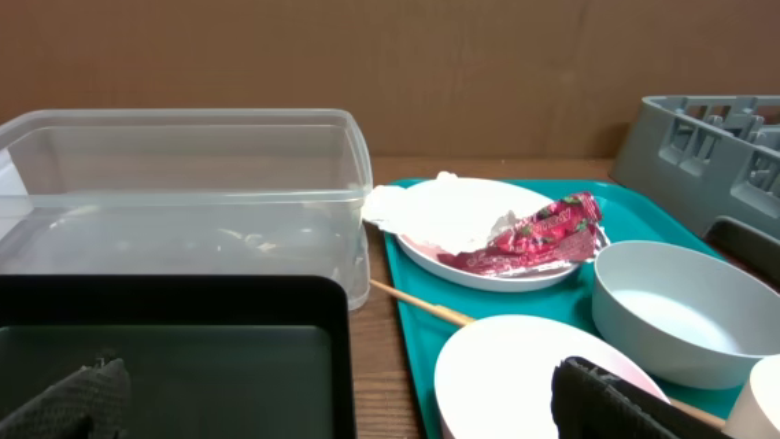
Question: Which side of the white cup is its far side from the gripper, right or left, as the camera sees it?
[1] right
[2] left
Answer: 1

Question: If a hand at the photo's centre reaches for the white cup, does it go left or right?
[1] right
[2] left
Answer: 1

Question: Were the crinkled red wrapper exchanged with an item placed at the very middle of the picture, in which direction, left or right, would the crinkled red wrapper be carried?
[1] right
[2] left
Answer: 2

Question: Would the crinkled red wrapper be in the half of this photo touching the neighbouring image if the neighbour went on the right?
[1] yes
[2] no
Answer: 1

Question: Looking from the bottom of the picture upward, is the white cup seen later than the crinkled red wrapper?
[1] yes
[2] no
Answer: 2

